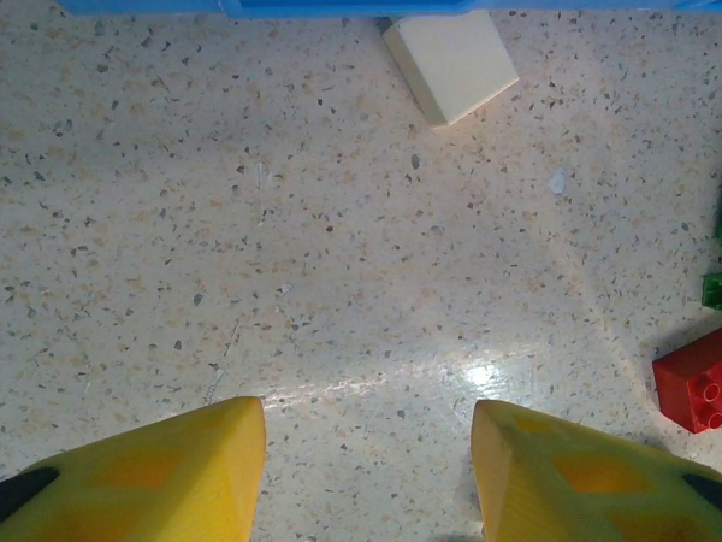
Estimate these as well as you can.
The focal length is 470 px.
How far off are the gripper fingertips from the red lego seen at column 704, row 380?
approximately 19.7 centimetres
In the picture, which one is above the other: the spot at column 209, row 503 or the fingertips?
the fingertips
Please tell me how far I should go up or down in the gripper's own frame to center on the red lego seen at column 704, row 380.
down by 7.5 centimetres
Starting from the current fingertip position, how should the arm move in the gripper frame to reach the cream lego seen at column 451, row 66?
right by 2.8 centimetres, up by 5.7 centimetres and forward by 10.3 centimetres
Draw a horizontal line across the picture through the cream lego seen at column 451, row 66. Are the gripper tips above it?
no
